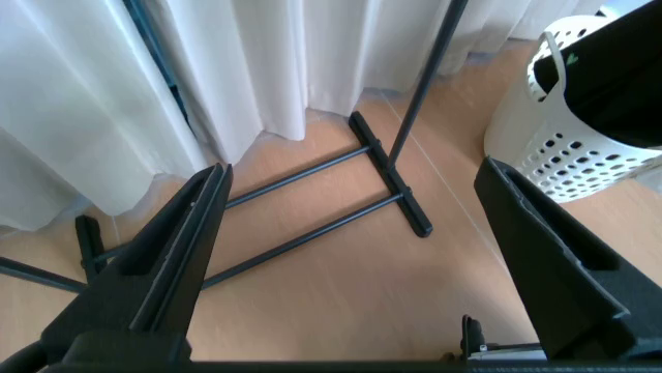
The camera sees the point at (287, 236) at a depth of 84.7 centimeters.
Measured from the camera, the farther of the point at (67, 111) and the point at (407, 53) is the point at (407, 53).
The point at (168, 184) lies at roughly 88.7 centimeters from the camera.
